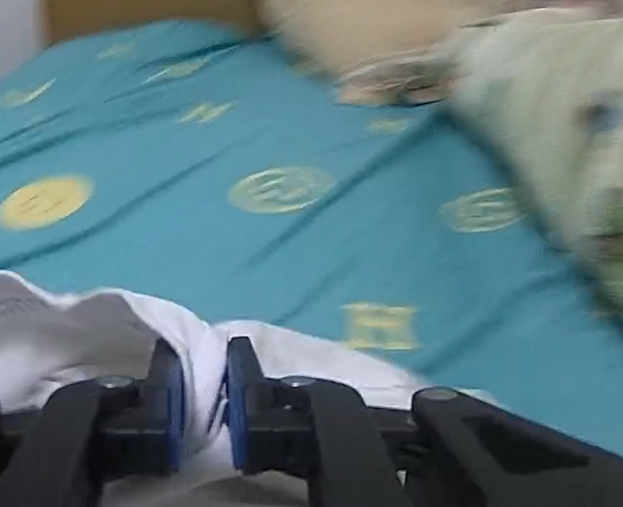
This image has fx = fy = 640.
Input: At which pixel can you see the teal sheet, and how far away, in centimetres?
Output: [275, 217], 49 cm
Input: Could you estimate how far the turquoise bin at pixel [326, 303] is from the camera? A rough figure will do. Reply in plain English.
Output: I don't see any turquoise bin in this image.
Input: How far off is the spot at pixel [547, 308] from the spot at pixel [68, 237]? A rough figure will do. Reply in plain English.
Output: I'd say 35 cm.
